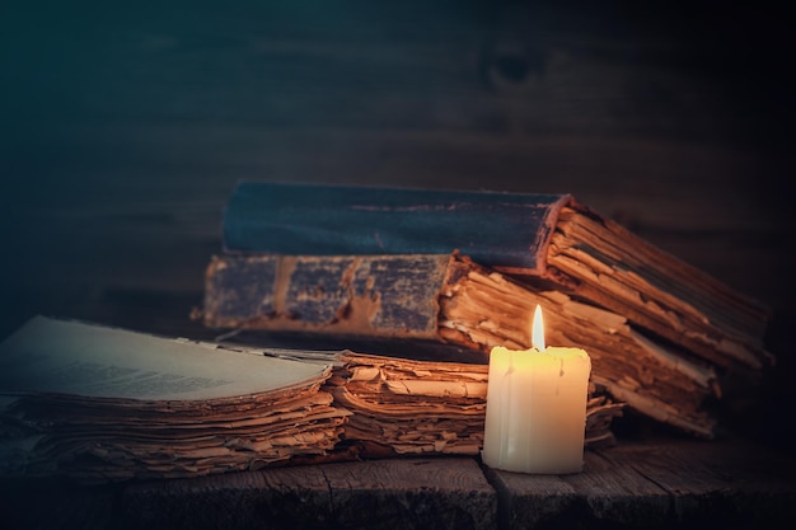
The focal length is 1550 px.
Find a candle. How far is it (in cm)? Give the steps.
Position in the image: (537, 407)
Endpoints: (530, 472), (541, 309)
Apparent size = √((541 - 530)² + (472 - 309)²) = 163 px
Physical size ≈ 8.9 cm
Distance = focal length · physical size / apparent size = 1550 · 8.9 / 163 = 84.6 cm
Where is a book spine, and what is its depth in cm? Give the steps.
Position in the image: (393, 223)
Endpoints: (225, 215), (553, 228)
Apparent size = √((553 - 225)² + (228 - 215)²) = 328 px
Physical size ≈ 20.7 cm
Distance = focal length · physical size / apparent size = 1550 · 20.7 / 328 = 97.8 cm
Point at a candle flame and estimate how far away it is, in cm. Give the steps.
Position in the image: (538, 331)
Endpoints: (538, 304), (538, 348)
Apparent size = 348 - 304 = 44 px
Physical size ≈ 2.5 cm
Distance = focal length · physical size / apparent size = 1550 · 2.5 / 44 = 88.1 cm
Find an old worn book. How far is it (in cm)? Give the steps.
Position in the image: (509, 251)
Endpoints: (234, 190), (768, 315)
Apparent size = √((768 - 234)² + (315 - 190)²) = 548 px
Physical size ≈ 33.7 cm
Distance = focal length · physical size / apparent size = 1550 · 33.7 / 548 = 95.3 cm
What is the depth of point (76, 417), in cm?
80.5
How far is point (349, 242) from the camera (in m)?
0.996
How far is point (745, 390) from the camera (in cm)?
129.0
